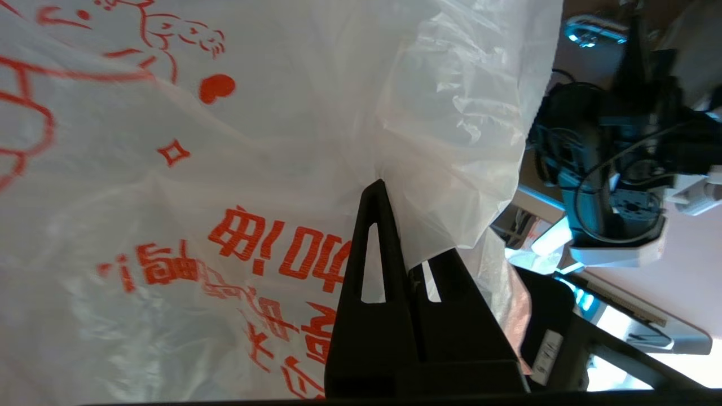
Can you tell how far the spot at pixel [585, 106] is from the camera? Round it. About 42cm.
